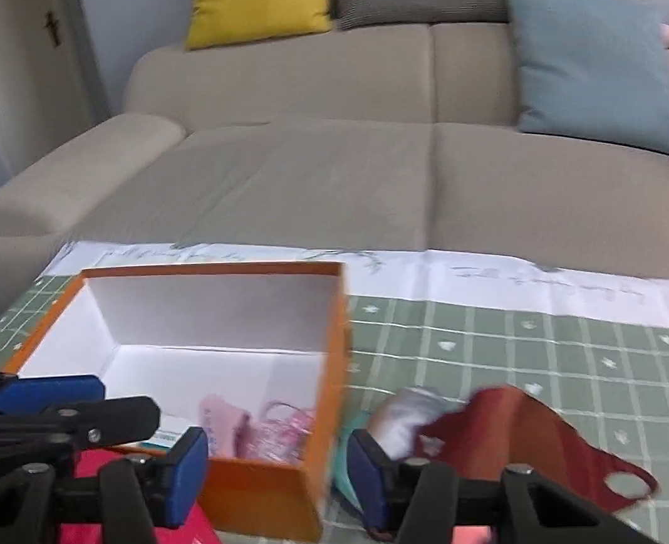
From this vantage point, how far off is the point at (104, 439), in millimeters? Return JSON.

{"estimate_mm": 138}

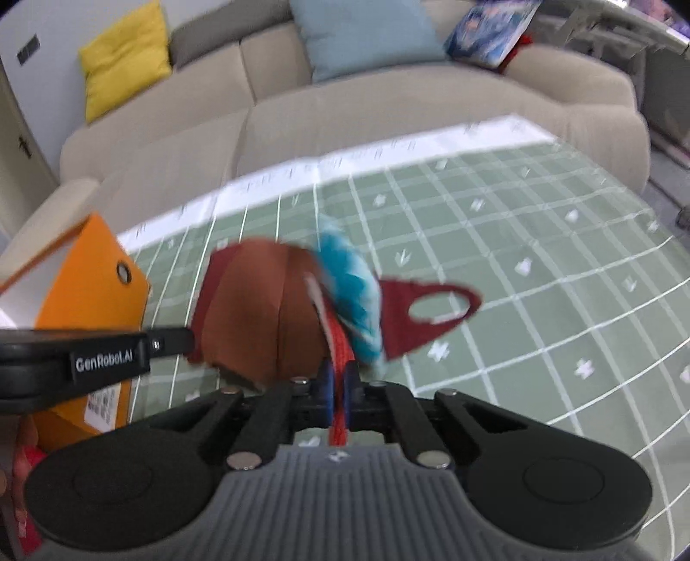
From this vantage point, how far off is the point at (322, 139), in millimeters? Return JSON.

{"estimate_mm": 501}

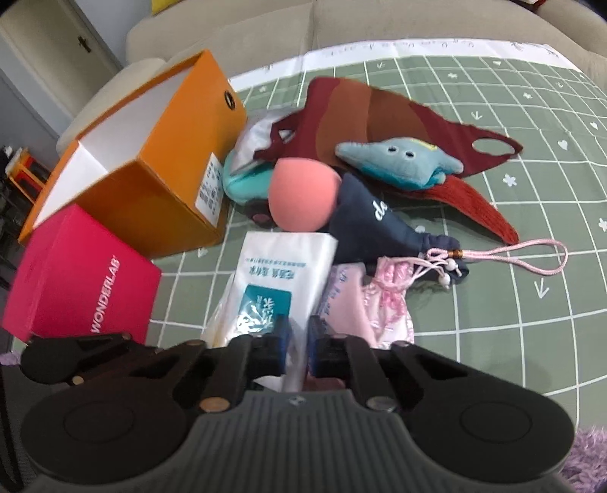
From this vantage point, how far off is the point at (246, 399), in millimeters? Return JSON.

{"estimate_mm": 64}

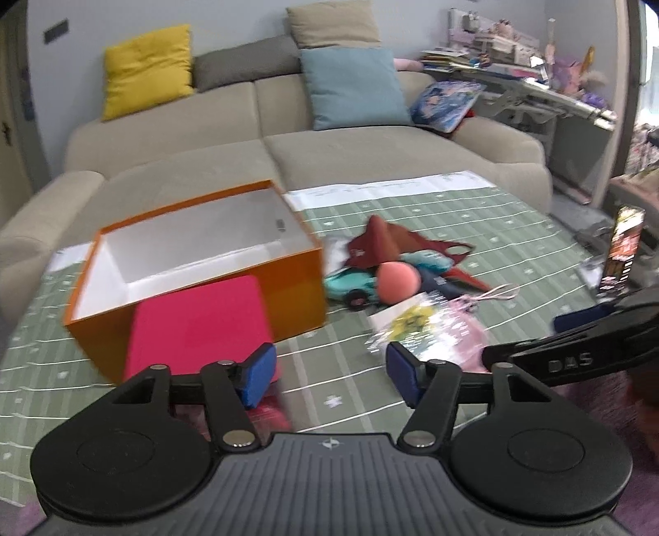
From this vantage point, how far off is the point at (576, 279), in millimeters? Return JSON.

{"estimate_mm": 409}

